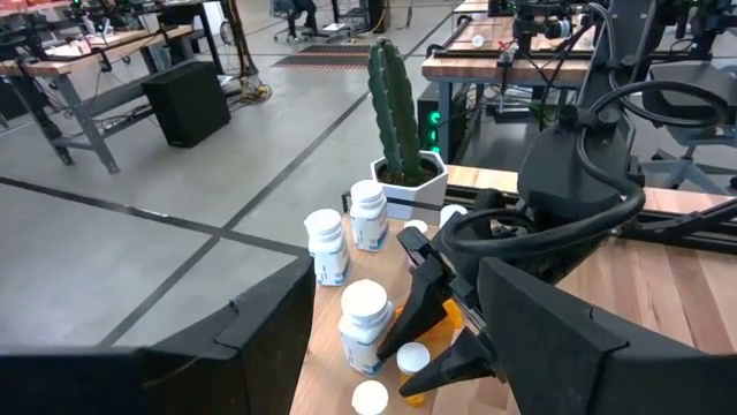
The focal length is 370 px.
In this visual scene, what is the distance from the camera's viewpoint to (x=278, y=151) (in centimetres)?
302.0

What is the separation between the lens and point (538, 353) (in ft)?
0.25

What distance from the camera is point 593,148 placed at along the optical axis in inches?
10.04

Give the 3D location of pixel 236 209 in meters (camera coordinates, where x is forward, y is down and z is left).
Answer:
(2.392, -0.010, 0.862)

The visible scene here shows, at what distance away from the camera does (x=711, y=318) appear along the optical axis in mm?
527

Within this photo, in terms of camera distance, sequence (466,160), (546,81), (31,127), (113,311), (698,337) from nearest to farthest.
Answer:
(698,337)
(546,81)
(113,311)
(466,160)
(31,127)

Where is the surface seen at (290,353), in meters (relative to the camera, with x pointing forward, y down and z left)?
(0.082, 0.031, 0.018)

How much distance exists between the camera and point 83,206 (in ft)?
8.31

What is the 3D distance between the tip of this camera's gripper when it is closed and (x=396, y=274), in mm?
348

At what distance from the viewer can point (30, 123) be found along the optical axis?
3.88 meters

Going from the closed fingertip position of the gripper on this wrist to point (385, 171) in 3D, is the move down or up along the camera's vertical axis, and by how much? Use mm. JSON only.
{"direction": "up", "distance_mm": 92}

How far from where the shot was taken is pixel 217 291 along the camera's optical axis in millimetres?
1814

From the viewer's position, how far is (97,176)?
2879 millimetres

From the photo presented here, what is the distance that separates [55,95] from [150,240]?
6.149 ft

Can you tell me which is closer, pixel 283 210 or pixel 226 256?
pixel 226 256

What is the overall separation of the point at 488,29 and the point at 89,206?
2.80 meters

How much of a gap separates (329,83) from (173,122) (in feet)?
6.07

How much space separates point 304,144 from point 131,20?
6.021ft

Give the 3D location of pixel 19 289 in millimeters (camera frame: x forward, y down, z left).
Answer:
(1918, 411, 1828)

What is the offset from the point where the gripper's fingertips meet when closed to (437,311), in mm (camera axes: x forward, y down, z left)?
(226, 72, -49)

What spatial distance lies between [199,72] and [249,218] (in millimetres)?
1686

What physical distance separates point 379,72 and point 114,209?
2.62 m

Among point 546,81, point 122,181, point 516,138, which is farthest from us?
point 122,181

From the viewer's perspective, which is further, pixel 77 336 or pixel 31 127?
pixel 31 127

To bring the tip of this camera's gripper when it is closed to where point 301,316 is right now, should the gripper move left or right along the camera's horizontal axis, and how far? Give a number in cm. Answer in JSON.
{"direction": "left", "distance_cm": 2.7}

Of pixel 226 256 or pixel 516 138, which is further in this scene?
pixel 516 138

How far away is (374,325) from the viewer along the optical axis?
1.015 ft
